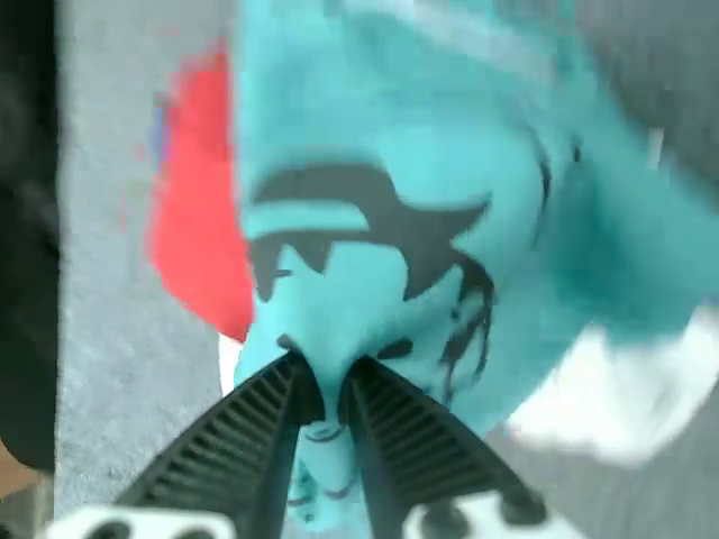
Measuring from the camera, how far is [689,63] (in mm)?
230

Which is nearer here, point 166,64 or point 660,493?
point 660,493

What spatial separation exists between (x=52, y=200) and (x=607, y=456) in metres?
0.487

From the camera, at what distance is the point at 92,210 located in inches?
14.31

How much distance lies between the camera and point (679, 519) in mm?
242

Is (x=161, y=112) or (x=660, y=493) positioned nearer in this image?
(x=660, y=493)

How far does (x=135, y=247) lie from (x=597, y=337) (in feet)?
0.956

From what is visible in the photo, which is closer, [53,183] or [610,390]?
[610,390]

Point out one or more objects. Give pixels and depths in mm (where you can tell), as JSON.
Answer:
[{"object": "red shirt", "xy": [197, 236]}, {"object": "teal shirt", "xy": [427, 191]}, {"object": "white shirt", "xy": [612, 393], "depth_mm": 231}]

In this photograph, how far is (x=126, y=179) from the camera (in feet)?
1.150

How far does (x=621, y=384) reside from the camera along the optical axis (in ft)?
0.760

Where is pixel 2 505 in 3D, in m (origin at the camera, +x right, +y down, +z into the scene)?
(-0.986, 0.654, 1.395)

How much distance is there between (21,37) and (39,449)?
2.235 ft

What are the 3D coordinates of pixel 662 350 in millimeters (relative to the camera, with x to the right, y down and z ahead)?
(140, 37, 234)

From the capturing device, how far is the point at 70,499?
1.247 feet

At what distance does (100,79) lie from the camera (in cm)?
35.2

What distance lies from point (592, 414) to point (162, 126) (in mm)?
305

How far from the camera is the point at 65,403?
15.00 inches
